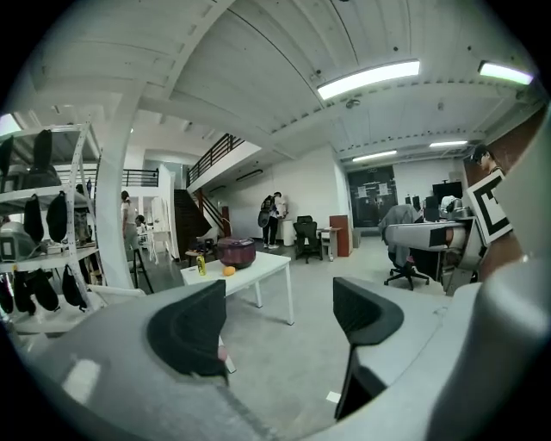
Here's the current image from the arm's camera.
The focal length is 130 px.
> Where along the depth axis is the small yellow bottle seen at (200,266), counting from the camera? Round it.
About 3 ft.
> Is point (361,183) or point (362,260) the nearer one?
Point (362,260).
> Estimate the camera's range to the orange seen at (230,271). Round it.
About 3 ft.
